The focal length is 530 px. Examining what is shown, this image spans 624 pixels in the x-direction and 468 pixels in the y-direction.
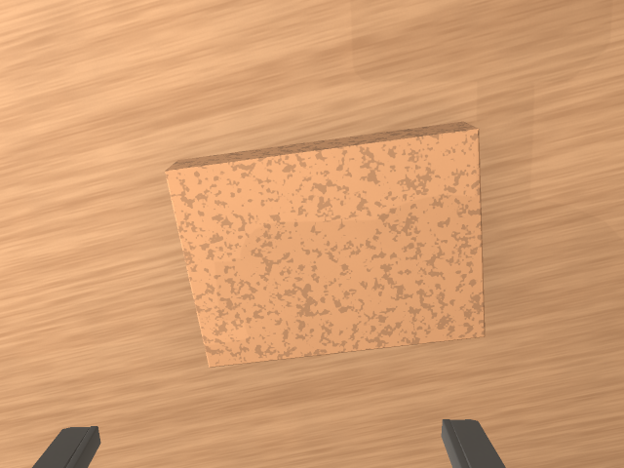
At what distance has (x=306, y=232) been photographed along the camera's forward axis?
26.0 cm

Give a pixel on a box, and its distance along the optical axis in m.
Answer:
(334, 244), 0.262 m

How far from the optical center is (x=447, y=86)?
0.265m

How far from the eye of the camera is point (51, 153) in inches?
10.84

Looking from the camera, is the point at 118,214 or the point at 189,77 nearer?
the point at 189,77

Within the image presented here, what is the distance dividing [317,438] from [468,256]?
0.511ft

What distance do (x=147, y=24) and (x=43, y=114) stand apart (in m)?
0.072

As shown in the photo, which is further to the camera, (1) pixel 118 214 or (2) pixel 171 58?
(1) pixel 118 214

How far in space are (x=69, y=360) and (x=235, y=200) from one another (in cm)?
15.5

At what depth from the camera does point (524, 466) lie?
0.341 metres

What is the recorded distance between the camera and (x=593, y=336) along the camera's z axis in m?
0.311

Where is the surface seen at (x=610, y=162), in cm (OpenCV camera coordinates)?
(15.5, -3.7, 27.7)

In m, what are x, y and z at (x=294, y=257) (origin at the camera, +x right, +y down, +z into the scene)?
(-0.009, 0.012, 0.264)

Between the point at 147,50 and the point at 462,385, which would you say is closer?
the point at 147,50

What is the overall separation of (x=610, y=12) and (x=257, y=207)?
0.627 ft

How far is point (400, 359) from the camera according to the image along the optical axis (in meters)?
0.316

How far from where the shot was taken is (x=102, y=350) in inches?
12.36

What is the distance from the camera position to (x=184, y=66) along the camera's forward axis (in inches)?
10.29
